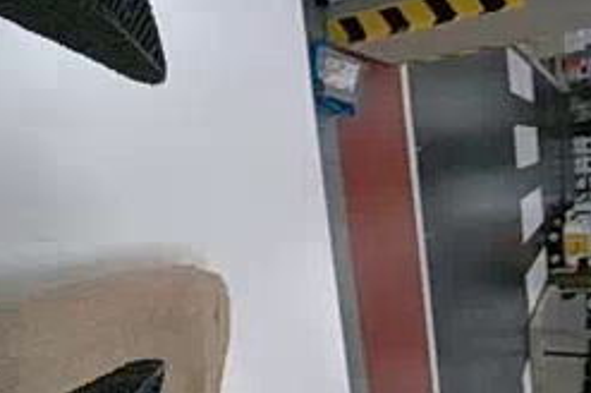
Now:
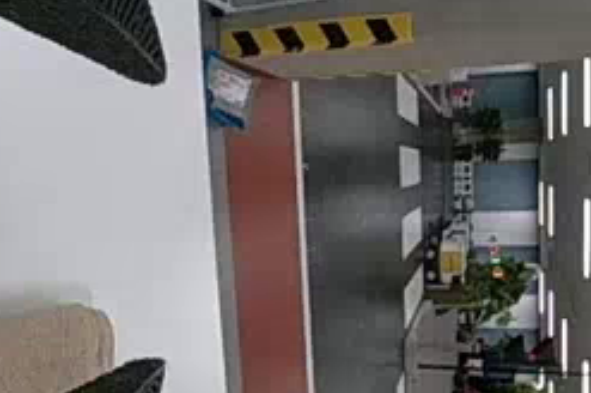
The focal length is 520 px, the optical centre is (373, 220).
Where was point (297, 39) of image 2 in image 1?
[403, 18]
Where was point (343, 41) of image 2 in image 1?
[450, 14]
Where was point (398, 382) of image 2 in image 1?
[524, 371]
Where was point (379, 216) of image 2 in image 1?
[496, 200]
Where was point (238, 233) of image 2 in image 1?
[355, 220]
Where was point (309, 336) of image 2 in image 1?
[430, 322]
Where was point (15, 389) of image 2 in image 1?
[132, 348]
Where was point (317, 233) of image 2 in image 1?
[433, 218]
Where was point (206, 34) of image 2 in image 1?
[312, 24]
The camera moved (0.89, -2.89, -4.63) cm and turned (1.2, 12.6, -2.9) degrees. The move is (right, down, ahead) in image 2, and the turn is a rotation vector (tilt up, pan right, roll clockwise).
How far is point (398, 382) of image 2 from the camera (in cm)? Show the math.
Match in image 1: (524, 371)
Lens distortion: small
Without the rotation = (524, 371) rotated by (-1.2, -12.6, 2.9) degrees = (398, 382)
Disparity in x = 398 - 398 = 0 px, too small to triangulate
Estimated depth ≈ 625.9 cm
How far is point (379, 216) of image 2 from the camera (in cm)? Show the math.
Match in image 1: (496, 200)
Lens distortion: small
Without the rotation = (496, 200) rotated by (-1.2, -12.6, 2.9) degrees = (380, 215)
Disparity in x = 380 - 379 = 1 px, too small to triangulate
Estimated depth ≈ 550.9 cm
